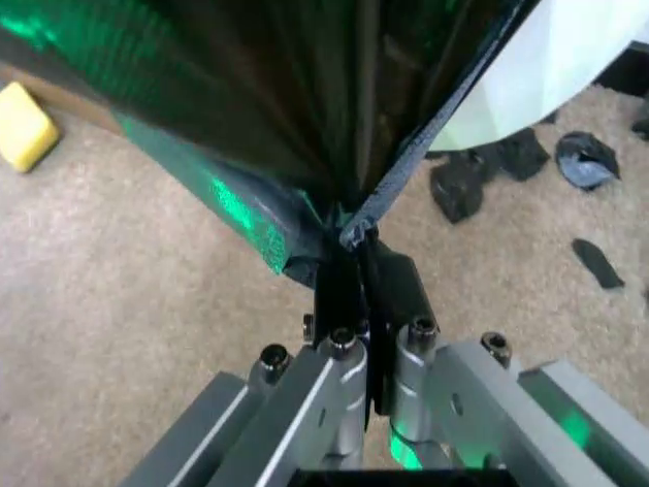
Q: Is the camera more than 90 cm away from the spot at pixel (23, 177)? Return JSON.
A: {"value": false}
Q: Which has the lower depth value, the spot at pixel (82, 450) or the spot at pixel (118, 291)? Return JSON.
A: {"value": "spot at pixel (82, 450)"}
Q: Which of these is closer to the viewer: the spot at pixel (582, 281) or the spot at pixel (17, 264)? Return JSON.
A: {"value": "spot at pixel (582, 281)"}
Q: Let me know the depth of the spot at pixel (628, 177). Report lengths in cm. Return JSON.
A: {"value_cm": 39.9}
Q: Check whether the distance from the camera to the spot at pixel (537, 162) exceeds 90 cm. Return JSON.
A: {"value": false}
